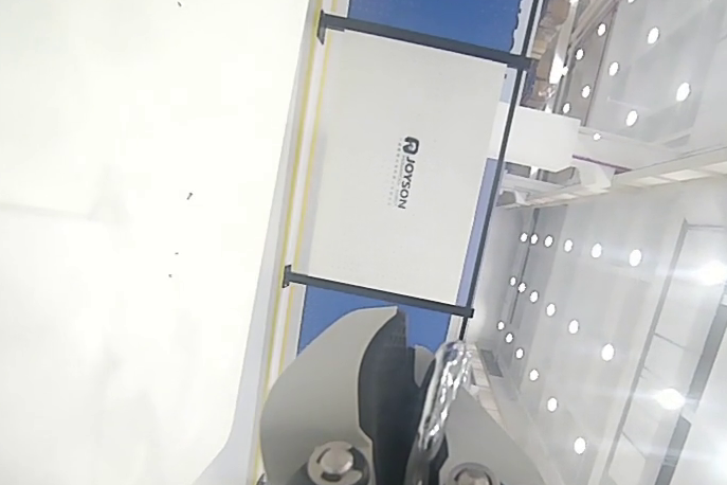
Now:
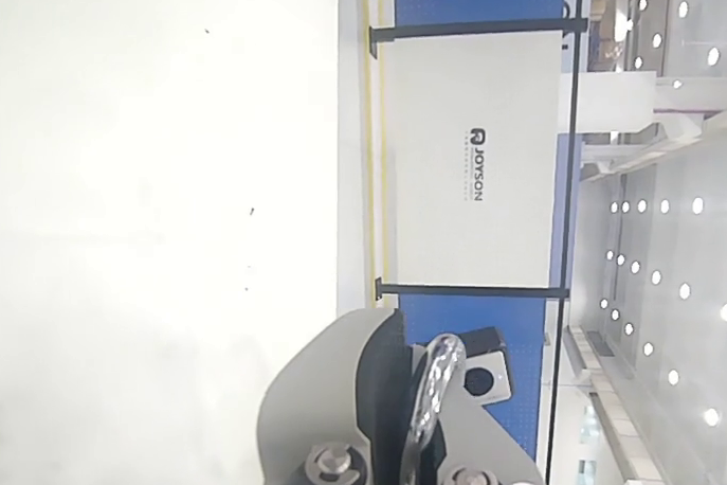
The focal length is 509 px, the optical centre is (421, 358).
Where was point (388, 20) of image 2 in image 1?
[342, 9]
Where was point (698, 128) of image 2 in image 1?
[608, 181]
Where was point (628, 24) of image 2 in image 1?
[563, 70]
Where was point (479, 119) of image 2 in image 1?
[415, 129]
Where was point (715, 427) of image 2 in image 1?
[582, 455]
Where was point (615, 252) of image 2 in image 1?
[518, 279]
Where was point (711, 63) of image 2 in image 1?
[629, 123]
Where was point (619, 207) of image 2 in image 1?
[528, 238]
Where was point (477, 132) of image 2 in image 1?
[411, 142]
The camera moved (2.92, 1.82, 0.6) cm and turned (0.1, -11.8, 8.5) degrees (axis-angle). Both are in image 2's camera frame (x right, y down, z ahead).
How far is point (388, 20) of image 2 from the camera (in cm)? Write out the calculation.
Same point in image 1: (342, 9)
Lens distortion: too large to triangulate
Depth: about 268.5 cm
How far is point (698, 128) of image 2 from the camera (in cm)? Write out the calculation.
Same point in image 1: (608, 181)
Lens distortion: too large to triangulate
Depth: about 643.9 cm
